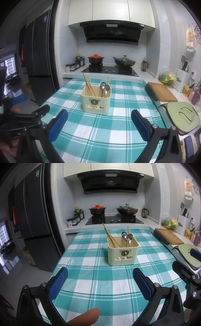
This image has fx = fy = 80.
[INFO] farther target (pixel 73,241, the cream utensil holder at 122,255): pixel 73,241
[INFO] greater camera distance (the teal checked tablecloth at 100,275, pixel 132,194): pixel 132,194
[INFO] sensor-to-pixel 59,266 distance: 0.438 meters
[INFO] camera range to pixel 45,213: 0.674 meters
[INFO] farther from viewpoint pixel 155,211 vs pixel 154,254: pixel 155,211
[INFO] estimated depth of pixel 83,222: 1.027 meters
